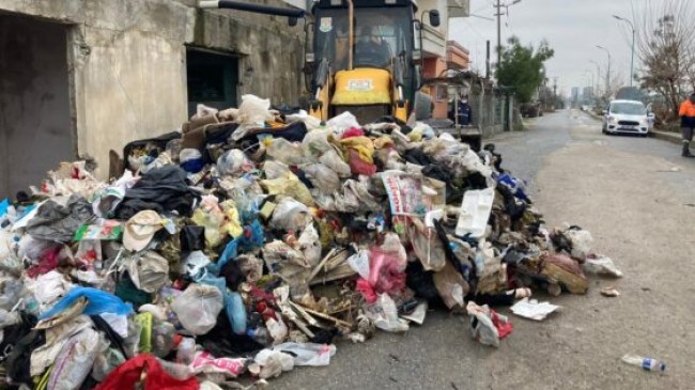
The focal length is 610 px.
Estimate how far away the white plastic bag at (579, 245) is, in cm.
539.5
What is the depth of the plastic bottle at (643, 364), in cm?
365.2
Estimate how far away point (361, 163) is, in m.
5.387
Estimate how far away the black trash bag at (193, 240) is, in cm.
420.3
